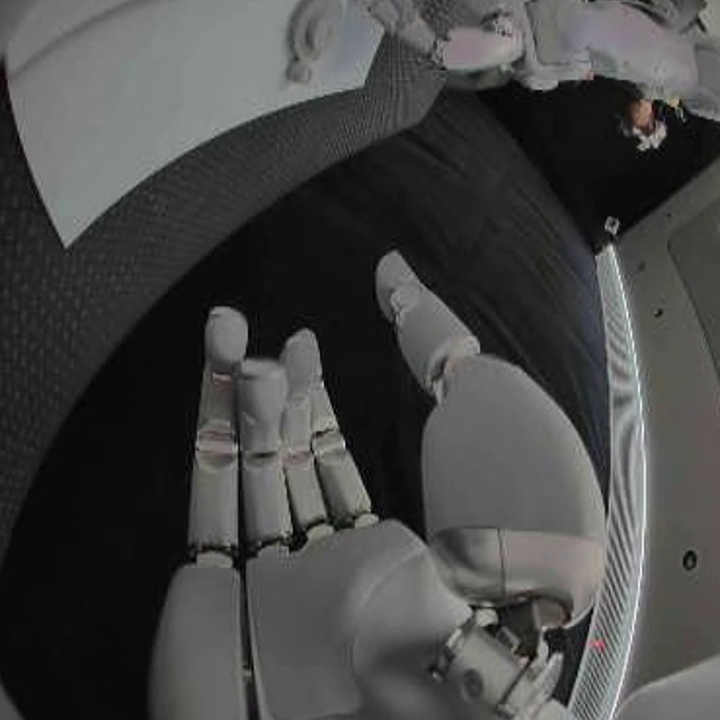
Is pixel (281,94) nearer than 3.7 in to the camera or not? No
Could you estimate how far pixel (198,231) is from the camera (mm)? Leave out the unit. 249
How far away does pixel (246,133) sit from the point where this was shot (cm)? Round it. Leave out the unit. 22
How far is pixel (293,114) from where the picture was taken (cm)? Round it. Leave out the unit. 25
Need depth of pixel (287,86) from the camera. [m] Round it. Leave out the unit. 0.21
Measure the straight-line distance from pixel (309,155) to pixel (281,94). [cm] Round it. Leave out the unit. 14
